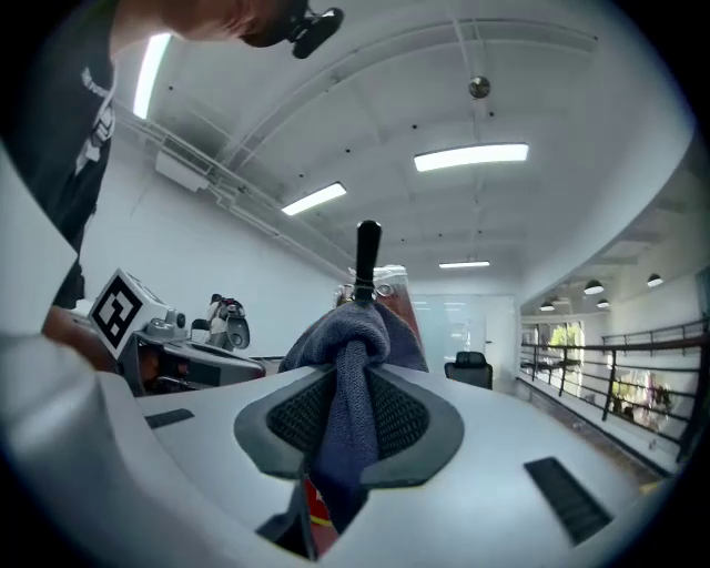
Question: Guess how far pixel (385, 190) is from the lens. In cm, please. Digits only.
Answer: 301.5

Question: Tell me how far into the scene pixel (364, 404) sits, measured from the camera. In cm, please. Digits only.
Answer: 8.6

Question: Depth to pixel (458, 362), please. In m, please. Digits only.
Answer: 1.460

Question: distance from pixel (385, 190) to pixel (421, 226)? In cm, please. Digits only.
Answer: 148.5

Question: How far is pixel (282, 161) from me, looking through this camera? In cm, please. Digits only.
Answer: 247.0

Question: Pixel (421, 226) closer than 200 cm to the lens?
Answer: No.

